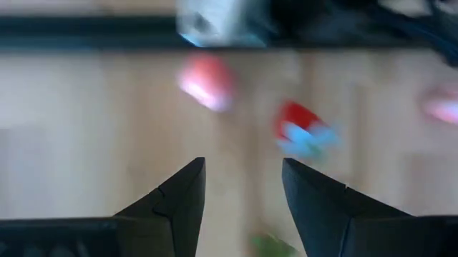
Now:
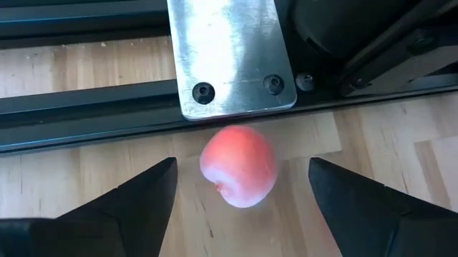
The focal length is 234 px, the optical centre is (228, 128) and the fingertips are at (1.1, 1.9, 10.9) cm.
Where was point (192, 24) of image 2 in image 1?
out of view
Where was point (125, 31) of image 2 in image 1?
out of view
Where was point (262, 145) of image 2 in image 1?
[234, 74]
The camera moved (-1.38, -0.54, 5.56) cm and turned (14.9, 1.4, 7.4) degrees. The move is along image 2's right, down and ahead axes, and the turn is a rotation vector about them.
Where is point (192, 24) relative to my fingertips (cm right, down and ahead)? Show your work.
In image 1: out of view, so can't triangulate
Estimated depth ~ 10.4 cm
Right of the camera = (x - centre x) * depth / focal length = (192 - 228) * 10.4 / 234 = -1.6 cm
Down from the camera = (y - centre y) * depth / focal length = (24 - 128) * 10.4 / 234 = -4.6 cm
From the fingertips = (right, down, depth) - fingertips = (-1.6, -4.6, 10.4) - (1.1, 1.9, 10.9) = (-2.7, -6.5, -0.5) cm
Between the fingers? no
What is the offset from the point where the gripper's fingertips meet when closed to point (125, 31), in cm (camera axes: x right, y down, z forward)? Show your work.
In image 1: out of view, so can't triangulate
Estimated depth ~ 12.2 cm
Right of the camera = (x - centre x) * depth / focal length = (125 - 228) * 12.2 / 234 = -5.4 cm
Down from the camera = (y - centre y) * depth / focal length = (31 - 128) * 12.2 / 234 = -5.1 cm
From the fingertips = (right, down, depth) - fingertips = (-5.4, -5.1, 12.2) - (1.1, 1.9, 10.9) = (-6.5, -7.0, 1.3) cm
Between the fingers? no
